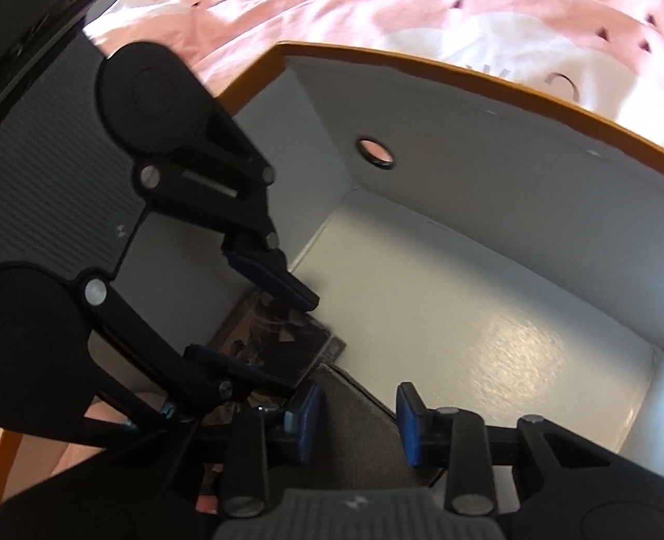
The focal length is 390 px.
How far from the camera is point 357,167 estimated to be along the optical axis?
22.2cm

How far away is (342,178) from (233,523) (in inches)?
8.18

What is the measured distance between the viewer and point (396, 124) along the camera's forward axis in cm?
16.0

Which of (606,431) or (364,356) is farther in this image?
(364,356)

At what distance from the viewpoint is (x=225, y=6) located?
0.381 m

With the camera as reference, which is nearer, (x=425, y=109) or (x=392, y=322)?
(x=425, y=109)

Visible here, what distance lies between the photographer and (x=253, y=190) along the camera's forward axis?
0.510 ft

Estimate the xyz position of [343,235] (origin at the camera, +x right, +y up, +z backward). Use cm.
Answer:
(0.7, 2.1, -23.3)

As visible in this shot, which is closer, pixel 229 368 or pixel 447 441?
pixel 447 441

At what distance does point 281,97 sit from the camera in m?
0.169

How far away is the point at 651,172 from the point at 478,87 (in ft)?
0.198

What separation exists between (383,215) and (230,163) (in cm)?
11.0

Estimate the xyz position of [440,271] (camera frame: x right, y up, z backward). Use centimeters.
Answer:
(5.8, 0.0, -20.2)

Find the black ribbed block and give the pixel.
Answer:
(360,418)

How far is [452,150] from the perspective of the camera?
15.0cm

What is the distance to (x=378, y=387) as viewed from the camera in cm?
19.0

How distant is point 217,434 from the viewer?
8.5 centimetres

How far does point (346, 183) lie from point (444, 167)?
8.4 centimetres
